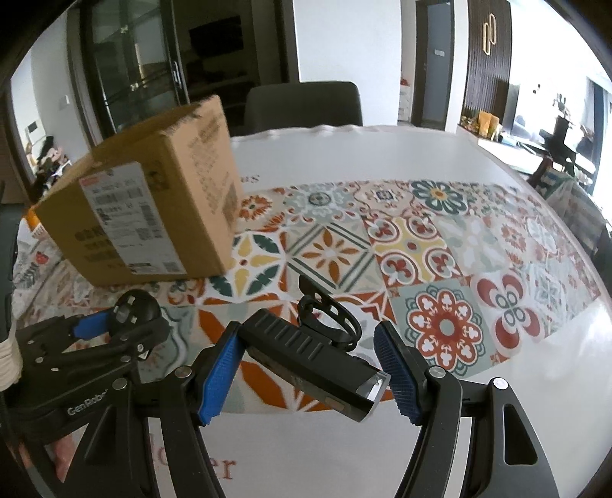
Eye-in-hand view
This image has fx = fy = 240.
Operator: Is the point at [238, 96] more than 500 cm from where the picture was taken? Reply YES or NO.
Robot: NO.
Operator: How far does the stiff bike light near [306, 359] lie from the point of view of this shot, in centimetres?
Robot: 9.3 cm.
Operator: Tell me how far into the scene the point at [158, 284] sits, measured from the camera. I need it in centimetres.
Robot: Approximately 22.9 cm.
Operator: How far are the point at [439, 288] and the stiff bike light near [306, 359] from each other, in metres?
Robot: Just about 0.172 m.
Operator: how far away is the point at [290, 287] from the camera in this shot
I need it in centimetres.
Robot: Roughly 21.9 cm.
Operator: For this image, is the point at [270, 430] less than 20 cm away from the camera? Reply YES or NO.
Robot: YES.
